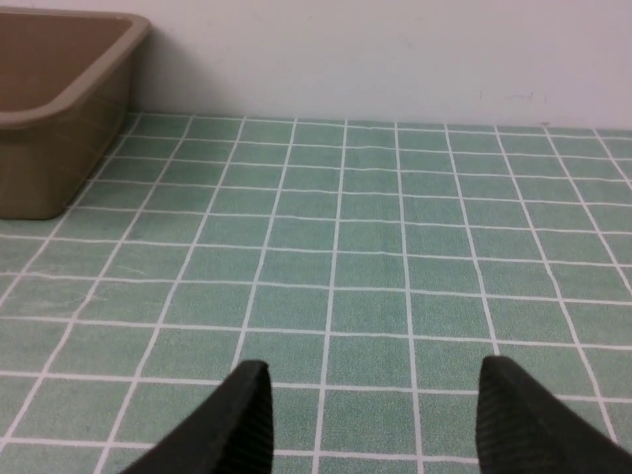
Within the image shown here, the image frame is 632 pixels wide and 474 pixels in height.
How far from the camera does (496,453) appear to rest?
0.344 ft

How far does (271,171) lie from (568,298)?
253mm

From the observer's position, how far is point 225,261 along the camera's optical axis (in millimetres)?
396

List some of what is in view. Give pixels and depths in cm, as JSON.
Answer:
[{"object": "box", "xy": [1, 164], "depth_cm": 39.2}]

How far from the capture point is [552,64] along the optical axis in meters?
0.531

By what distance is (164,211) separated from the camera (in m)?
0.447

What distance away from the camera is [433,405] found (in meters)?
0.295

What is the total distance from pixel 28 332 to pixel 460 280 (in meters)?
0.255

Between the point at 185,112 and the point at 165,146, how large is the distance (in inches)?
2.89

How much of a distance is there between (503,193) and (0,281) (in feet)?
1.167

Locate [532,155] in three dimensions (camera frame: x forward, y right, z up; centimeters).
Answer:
(51.5, 19.0, 7.2)

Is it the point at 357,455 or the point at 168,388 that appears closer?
the point at 357,455

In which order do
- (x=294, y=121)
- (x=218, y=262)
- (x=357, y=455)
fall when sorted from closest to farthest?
(x=357, y=455)
(x=218, y=262)
(x=294, y=121)

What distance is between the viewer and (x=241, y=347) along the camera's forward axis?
33.1 cm

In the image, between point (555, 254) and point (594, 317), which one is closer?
point (594, 317)

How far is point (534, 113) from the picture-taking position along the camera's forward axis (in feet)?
1.839

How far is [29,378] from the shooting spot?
316 mm

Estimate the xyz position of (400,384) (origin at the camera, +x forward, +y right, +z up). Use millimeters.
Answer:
(306, 44, -77)
